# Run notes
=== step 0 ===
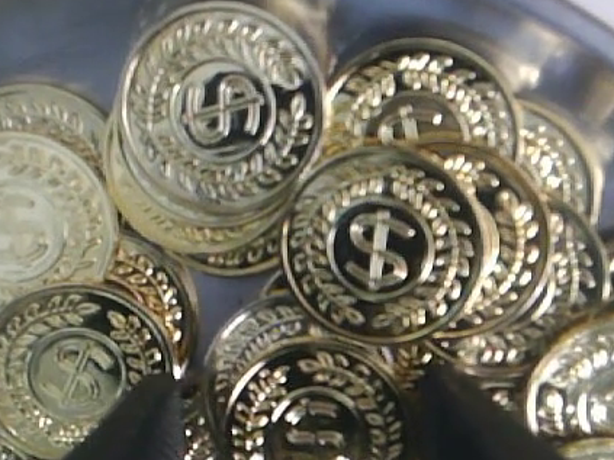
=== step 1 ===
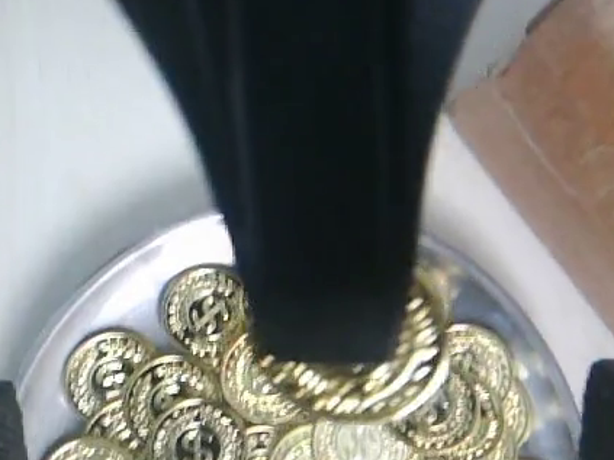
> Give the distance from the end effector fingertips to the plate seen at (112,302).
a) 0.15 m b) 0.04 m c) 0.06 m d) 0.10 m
a) 0.15 m
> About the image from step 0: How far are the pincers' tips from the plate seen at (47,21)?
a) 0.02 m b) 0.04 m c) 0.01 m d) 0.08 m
d) 0.08 m
